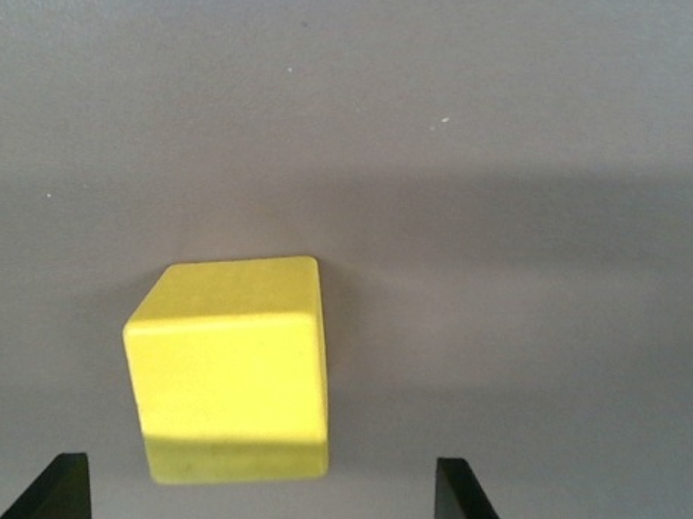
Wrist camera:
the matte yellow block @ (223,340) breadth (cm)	5
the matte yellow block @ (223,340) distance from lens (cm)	15
